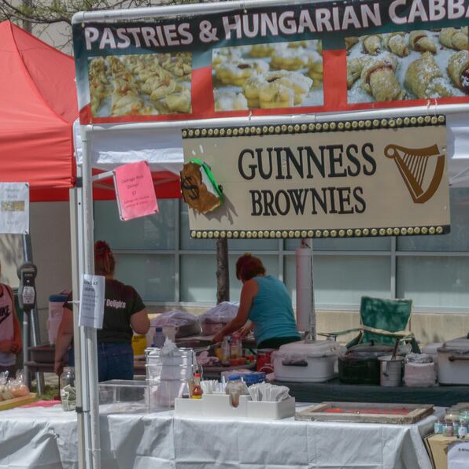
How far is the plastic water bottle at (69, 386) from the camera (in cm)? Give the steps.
Endpoints: (68, 366), (68, 411)
True size: about 28.3 cm
Apparent size = 411 - 366 = 45 px
Focal length: about 1180 px
Depth = focal length * true size / apparent size = 1180 * 28.3 / 45 = 742.1 cm
